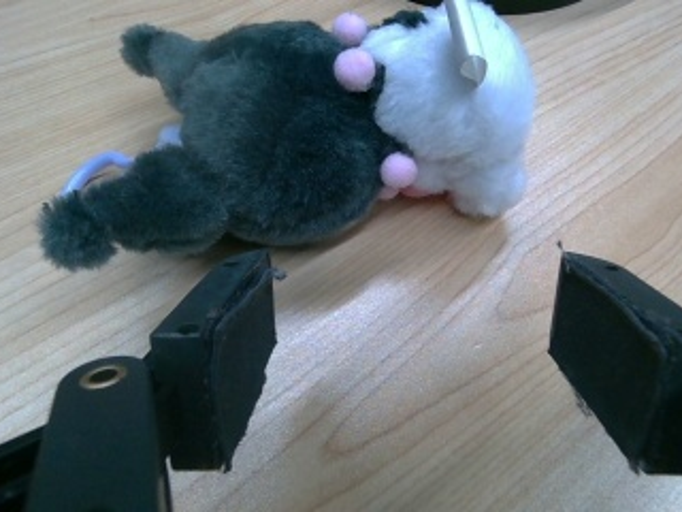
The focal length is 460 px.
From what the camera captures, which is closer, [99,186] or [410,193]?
[99,186]

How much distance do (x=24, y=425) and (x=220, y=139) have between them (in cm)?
8.8

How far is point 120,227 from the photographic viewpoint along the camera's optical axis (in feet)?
0.360

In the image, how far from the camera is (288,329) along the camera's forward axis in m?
0.132

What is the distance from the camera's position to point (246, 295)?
3.31 inches

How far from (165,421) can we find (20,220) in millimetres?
125

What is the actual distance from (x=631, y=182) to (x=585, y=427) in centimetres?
8.9

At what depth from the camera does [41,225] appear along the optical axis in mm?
108

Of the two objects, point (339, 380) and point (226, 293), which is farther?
point (339, 380)

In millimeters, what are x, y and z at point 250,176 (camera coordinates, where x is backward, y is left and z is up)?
(-115, 22, 20)

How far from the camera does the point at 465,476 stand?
0.354ft

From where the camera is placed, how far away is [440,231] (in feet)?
0.482

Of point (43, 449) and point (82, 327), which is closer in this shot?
point (43, 449)

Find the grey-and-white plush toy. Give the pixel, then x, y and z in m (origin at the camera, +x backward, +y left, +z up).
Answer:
(314, 129), at (-0.114, 0.006, 0.031)

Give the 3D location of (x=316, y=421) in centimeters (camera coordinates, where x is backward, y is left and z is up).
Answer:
(-11.8, 0.6, -4.2)

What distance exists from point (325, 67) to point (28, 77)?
155 millimetres

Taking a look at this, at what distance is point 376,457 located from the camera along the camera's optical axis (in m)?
0.112

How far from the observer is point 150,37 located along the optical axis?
0.507 feet
